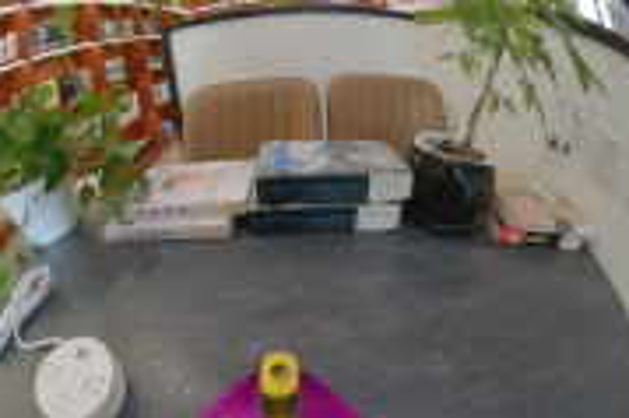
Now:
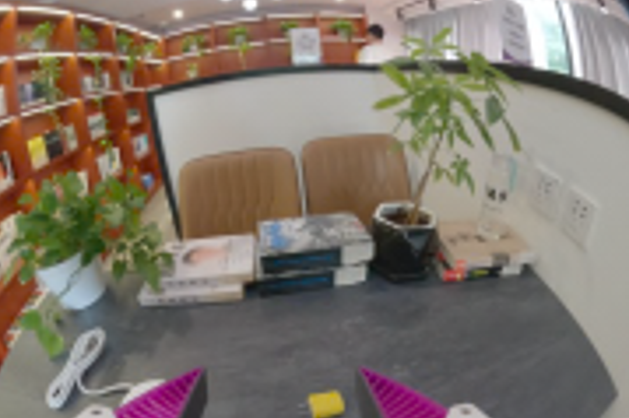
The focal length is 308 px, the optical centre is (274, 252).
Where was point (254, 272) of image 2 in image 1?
[247, 201]
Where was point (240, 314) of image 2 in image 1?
[222, 256]
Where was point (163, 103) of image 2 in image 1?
[178, 39]
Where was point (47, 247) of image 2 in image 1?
[5, 168]
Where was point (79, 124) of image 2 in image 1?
[95, 68]
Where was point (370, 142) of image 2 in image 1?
[406, 84]
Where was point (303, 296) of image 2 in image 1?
[311, 240]
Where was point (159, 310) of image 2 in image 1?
[125, 247]
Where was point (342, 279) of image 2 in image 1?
[366, 221]
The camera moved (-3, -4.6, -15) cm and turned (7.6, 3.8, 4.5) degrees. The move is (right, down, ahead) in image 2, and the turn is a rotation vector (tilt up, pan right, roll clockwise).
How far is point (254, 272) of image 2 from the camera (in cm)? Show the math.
Match in image 1: (247, 201)
Lens distortion: small
Without the rotation = (247, 201) rotated by (-7.6, -3.8, -4.5) degrees = (224, 245)
Parallax in x = 224 - 254 = -30 px
Pixels from centre = 224 - 274 = -50 px
Depth = (focal length · move right - pixels from centre · move ahead) / parallax = (308 · (-3) - (-50) · (-15)) / (-30) = (-924 - 750) / (-30) = -1674 / (-30) = 55.8 cm
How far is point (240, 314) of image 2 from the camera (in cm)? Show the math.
Match in image 1: (222, 256)
Lens distortion: small
Without the rotation = (222, 256) rotated by (-7.6, -3.8, -4.5) degrees = (202, 302)
Parallax in x = 202 - 240 = -38 px
Pixels from centre = 202 - 274 = -72 px
Depth = (focal length · move right - pixels from centre · move ahead) / parallax = (308 · (-3) - (-72) · (-15)) / (-38) = (-924 - 1080) / (-38) = -2004 / (-38) = 52.7 cm
